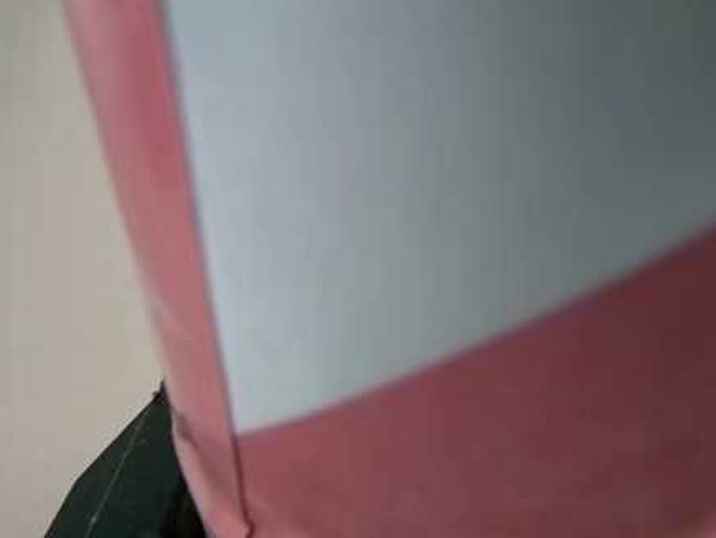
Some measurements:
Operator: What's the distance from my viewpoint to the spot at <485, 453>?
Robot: About 8cm
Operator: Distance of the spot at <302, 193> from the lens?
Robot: About 10cm
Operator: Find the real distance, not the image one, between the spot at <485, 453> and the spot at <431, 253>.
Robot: About 3cm
